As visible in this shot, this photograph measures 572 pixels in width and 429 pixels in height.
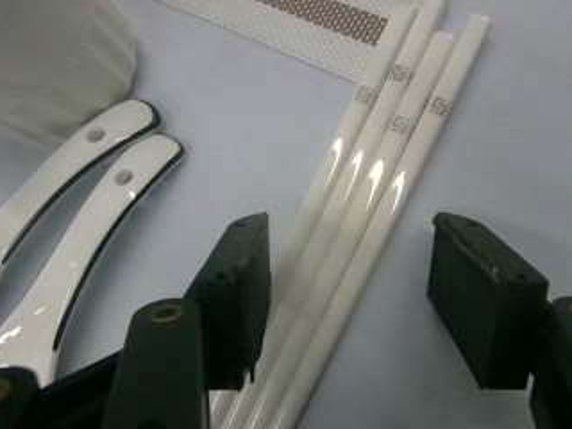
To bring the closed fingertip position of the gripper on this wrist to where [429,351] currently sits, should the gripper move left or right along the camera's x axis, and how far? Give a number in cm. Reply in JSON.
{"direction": "right", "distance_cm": 2.2}

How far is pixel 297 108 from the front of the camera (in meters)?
0.131

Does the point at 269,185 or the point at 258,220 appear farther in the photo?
the point at 269,185

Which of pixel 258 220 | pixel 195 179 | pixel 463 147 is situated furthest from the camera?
pixel 195 179

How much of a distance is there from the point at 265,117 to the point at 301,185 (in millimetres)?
28

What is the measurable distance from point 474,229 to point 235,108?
91 millimetres

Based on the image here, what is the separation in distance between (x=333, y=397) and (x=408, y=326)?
1.13 inches

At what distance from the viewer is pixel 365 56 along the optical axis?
0.129 m

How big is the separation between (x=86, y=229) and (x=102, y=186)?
0.56 inches

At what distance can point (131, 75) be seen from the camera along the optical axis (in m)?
0.144

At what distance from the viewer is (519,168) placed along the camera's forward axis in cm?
10.8

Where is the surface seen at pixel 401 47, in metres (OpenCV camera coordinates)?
(0.037, -0.054, 0.121)

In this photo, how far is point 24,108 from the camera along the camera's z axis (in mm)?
125

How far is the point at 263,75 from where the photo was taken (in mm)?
137

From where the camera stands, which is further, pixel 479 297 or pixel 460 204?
pixel 460 204

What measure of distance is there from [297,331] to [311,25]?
104mm

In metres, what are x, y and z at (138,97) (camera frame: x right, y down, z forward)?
(-0.054, -0.043, 0.148)

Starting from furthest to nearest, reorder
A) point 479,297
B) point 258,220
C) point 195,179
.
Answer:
point 195,179 > point 258,220 > point 479,297

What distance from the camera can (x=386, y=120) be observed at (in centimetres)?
11.7

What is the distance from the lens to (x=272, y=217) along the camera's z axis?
12.4 cm

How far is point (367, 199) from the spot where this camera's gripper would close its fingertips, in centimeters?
1.3

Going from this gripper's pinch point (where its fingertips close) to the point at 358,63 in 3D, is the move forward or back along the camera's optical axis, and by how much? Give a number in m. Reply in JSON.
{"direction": "forward", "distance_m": 0.018}

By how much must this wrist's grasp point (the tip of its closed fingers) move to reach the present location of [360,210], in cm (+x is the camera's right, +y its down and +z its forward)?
(0.4, -0.8, 0.2)

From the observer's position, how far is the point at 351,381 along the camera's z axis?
0.349ft

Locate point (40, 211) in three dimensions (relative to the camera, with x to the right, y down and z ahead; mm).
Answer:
(-78, -1, 129)

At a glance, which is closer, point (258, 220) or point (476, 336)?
point (476, 336)

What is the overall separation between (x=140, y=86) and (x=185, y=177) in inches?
1.69
